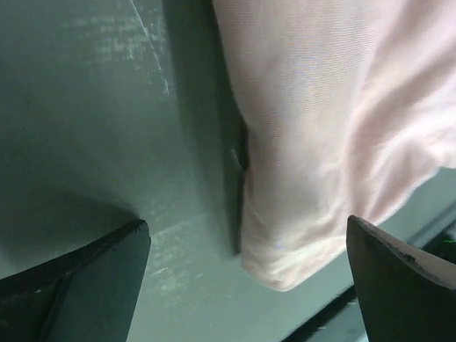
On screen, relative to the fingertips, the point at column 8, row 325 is lower.
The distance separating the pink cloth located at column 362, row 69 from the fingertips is 3 inches.
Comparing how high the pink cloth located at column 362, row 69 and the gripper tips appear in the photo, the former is higher.
